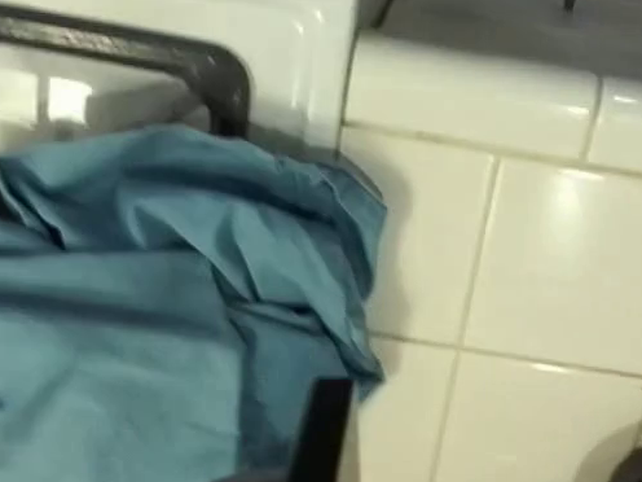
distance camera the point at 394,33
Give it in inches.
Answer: 20.3 inches.
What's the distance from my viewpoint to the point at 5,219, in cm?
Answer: 53.2 centimetres.
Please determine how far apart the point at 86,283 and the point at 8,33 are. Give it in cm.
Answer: 13.1 centimetres.
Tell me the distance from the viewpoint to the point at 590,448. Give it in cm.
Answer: 52.9 centimetres.
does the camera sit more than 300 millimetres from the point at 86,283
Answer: Yes.
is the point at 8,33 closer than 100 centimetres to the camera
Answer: Yes.
